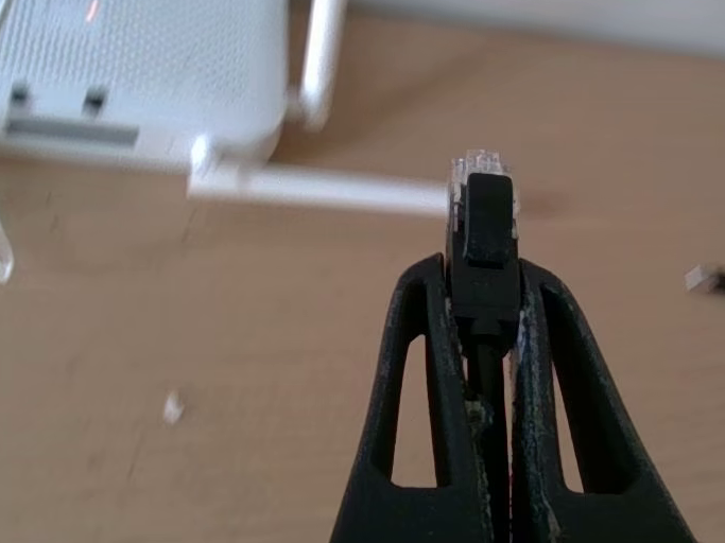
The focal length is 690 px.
The camera sees the spot at x=436, y=206 at a depth of 14.2 in.
Checking the spot at x=1, y=430 against the spot at x=410, y=175, the one with less depth is the spot at x=1, y=430.
The scene depth at the spot at x=223, y=226 is 13.2 in.
The camera is separated from the spot at x=5, y=94 by 12.0 in.
Relative to the camera, the spot at x=712, y=424 sits at a depth of 13.4 in.
